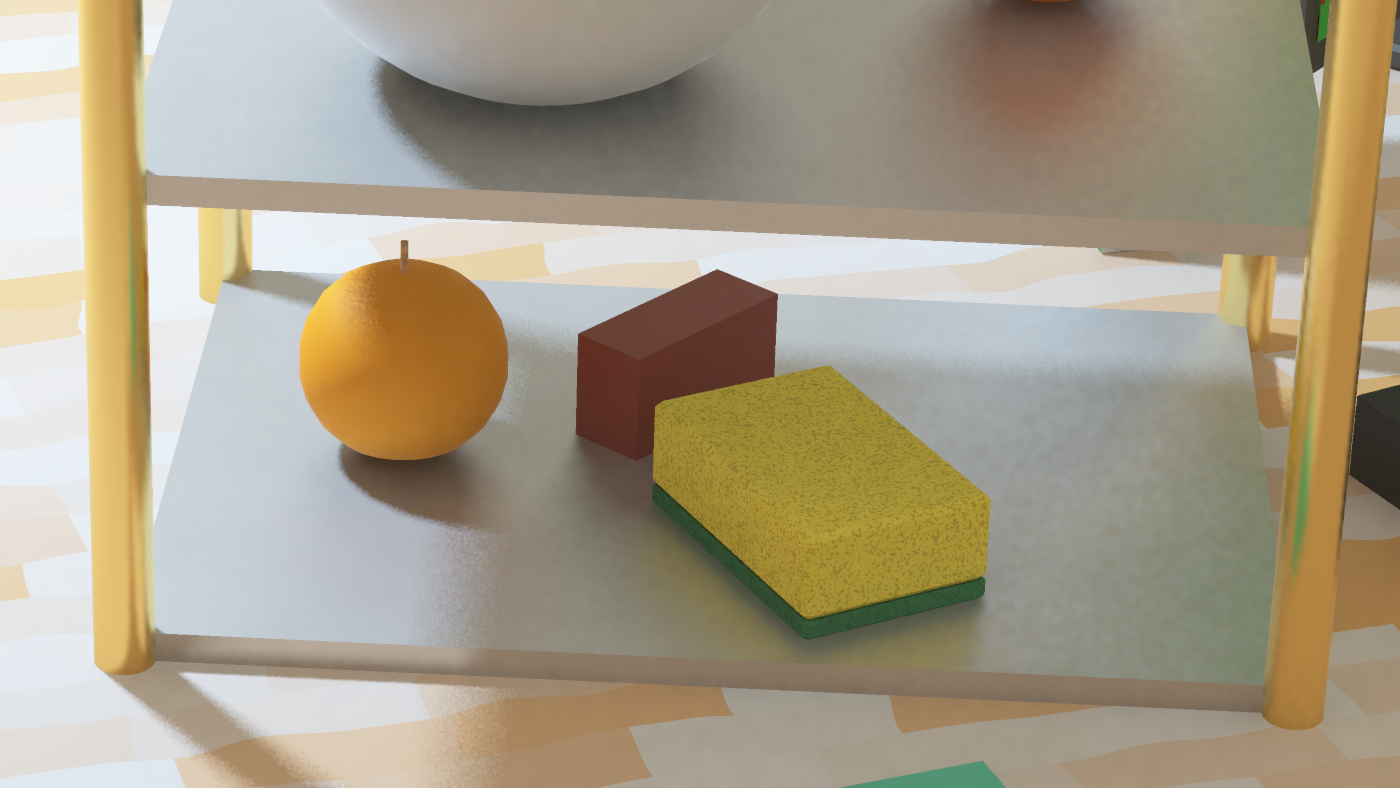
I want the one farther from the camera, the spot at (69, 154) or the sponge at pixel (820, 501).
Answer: The spot at (69, 154).
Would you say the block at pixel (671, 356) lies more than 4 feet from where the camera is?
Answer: Yes.
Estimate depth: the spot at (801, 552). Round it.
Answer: 5 feet.
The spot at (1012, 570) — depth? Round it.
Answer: 5 feet.
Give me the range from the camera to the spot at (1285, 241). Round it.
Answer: 4 feet.
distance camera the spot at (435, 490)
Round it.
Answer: 5 feet.
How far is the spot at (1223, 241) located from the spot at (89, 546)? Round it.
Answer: 1 foot.
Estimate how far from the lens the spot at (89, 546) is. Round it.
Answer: 5 feet.
